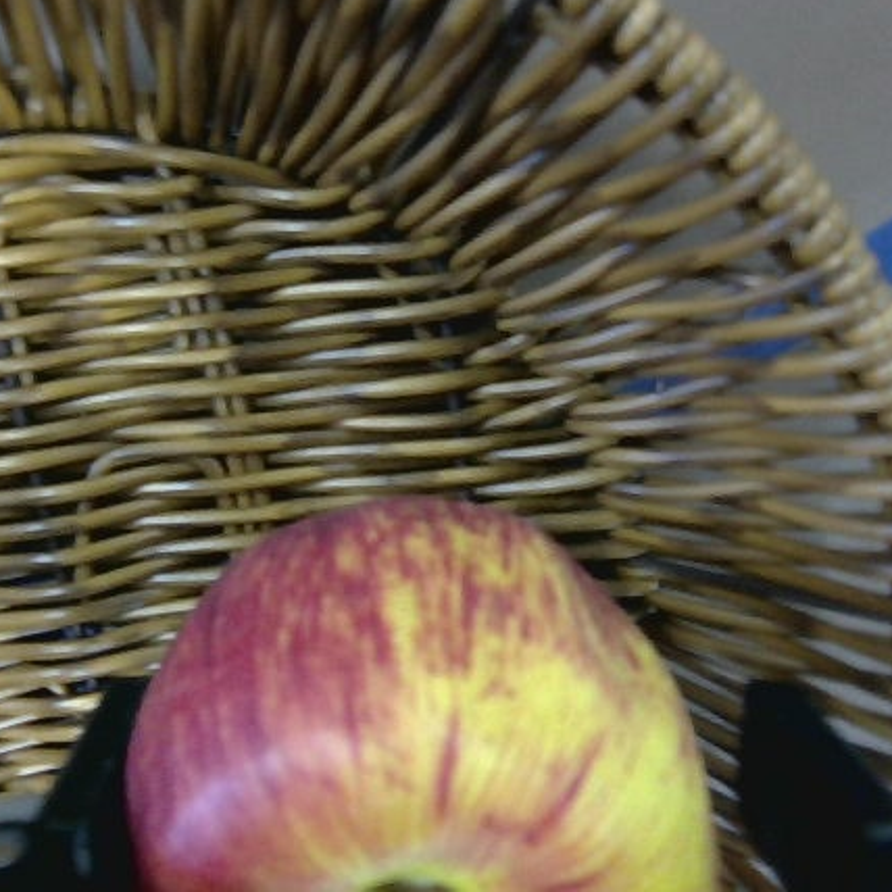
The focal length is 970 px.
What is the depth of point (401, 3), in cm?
14.2
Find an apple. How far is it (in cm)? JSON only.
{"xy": [415, 705], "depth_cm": 10.4}
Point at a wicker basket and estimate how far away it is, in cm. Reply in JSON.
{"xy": [301, 205], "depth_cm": 17.2}
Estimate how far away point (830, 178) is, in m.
0.172
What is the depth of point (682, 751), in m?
0.115
